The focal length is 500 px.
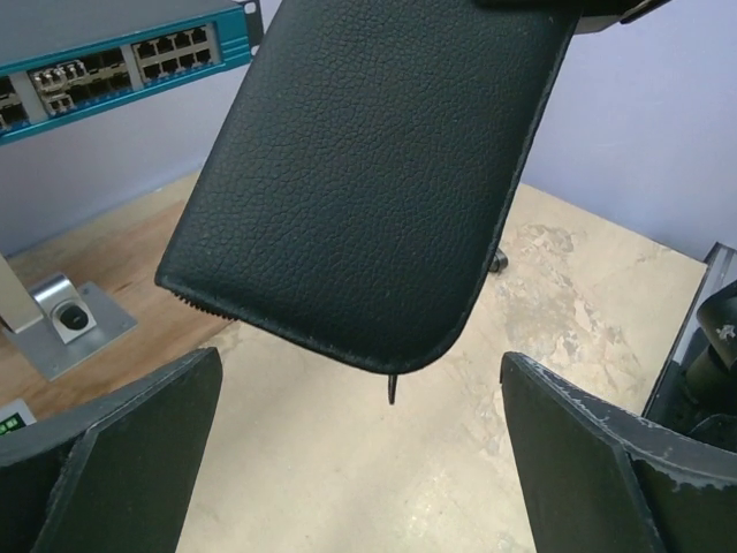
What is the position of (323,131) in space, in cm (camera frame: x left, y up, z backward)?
(1.3, 4.0, -13.8)

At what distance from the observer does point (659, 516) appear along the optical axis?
0.063 m

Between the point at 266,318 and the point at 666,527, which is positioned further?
the point at 266,318

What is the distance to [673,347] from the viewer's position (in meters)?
0.572

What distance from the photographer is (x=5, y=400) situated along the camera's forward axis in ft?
1.557

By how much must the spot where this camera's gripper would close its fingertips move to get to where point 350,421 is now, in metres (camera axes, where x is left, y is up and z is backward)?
(0.015, -0.117, -0.340)

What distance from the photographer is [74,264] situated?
0.613 m

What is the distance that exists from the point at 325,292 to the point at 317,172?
0.108ft

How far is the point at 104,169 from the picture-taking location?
0.689 meters

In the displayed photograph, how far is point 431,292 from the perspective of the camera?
14.0 cm

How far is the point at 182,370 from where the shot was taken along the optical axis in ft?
0.400

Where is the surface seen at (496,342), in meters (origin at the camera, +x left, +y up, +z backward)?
(-0.149, -0.077, -0.567)

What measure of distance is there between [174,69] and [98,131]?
14.53 inches

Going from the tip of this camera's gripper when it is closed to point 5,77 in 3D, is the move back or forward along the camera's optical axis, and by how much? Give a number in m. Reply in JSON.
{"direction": "forward", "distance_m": 0.139}

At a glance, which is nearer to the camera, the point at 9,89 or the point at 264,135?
the point at 264,135

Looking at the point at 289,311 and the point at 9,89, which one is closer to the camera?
the point at 289,311

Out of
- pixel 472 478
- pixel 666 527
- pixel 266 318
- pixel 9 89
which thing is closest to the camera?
pixel 666 527

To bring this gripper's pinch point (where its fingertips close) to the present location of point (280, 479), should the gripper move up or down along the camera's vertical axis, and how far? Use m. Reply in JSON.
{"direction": "down", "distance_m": 0.157}

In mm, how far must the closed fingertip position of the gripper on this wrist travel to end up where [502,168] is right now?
74

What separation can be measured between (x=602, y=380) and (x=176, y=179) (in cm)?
67.2

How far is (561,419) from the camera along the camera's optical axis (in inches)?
3.84

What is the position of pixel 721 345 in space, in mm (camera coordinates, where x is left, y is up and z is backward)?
(-321, -62, -434)

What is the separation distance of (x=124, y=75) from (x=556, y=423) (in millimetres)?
351

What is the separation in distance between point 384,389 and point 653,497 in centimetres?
46.1

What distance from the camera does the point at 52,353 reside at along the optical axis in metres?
0.509

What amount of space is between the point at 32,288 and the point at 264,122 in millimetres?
460

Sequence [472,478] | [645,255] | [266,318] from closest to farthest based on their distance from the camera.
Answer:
[266,318]
[472,478]
[645,255]
